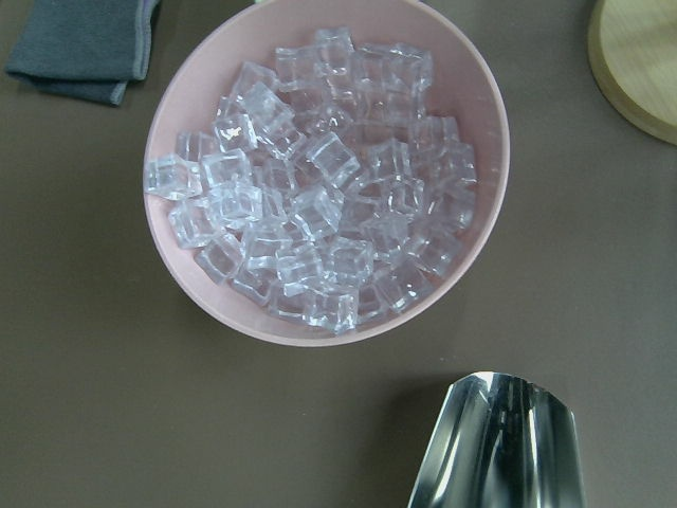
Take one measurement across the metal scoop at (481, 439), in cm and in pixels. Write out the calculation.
Real span: about 8.2 cm
Edge pixels: (431, 439), (575, 439)
Span in pixels = 575 - 431 = 144 px
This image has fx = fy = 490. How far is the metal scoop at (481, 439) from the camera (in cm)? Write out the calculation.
Depth = focal length * real span / span in pixels = 490 * 8.2 / 144 = 27.9 cm
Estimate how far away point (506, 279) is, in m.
0.322
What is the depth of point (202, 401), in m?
0.354
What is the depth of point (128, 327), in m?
0.378
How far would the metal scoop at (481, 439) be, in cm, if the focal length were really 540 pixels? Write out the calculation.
Depth = focal length * real span / span in pixels = 540 * 8.2 / 144 = 30.8 cm
